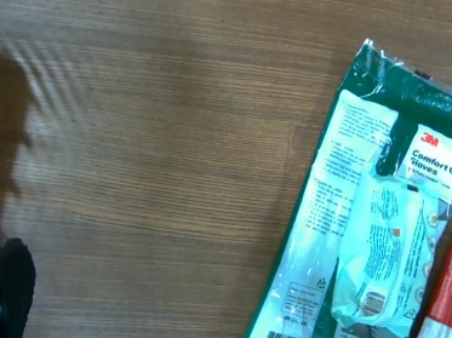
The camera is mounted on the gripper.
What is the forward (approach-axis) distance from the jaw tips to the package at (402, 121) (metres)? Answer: 0.222
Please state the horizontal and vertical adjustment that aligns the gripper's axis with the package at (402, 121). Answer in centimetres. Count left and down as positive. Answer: -12.2, 7.2
